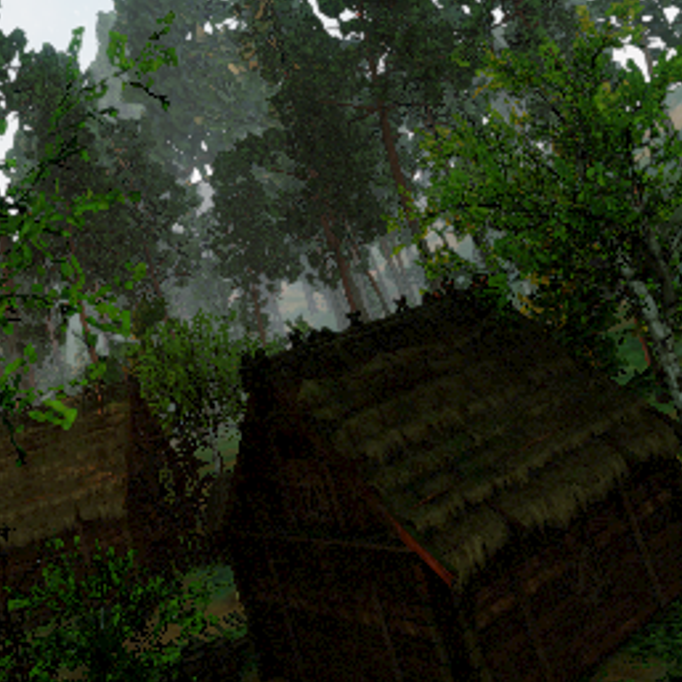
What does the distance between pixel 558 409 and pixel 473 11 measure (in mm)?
44244

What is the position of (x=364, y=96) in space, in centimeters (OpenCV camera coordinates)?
(206, -2186, 7311)

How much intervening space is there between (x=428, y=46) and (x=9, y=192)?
192 ft

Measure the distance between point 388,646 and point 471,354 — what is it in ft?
23.7

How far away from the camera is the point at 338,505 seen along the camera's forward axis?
67.7 feet

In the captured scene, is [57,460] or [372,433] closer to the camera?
[372,433]

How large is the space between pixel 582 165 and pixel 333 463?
39.3ft

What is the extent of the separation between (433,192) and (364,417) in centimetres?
4948

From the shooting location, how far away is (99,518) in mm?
36061

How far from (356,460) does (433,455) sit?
5.69 ft

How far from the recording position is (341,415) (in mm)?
20142

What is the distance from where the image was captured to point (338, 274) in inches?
2827

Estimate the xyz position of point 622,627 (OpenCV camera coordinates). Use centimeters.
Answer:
(589, 577, 2113)

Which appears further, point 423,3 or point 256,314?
point 256,314

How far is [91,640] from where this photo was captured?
64.5 ft

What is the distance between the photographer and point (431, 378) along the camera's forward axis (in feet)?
72.7

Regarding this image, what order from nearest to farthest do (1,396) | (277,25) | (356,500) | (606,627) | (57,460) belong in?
(1,396) → (356,500) → (606,627) → (57,460) → (277,25)

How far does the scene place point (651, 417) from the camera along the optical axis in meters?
22.9

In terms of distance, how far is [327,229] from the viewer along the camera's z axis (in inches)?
2867

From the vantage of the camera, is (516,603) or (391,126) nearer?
(516,603)

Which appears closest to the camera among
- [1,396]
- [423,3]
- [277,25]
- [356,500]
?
[1,396]

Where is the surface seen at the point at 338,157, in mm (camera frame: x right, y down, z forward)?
(-322, -14851, 66514)

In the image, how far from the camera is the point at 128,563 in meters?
21.8
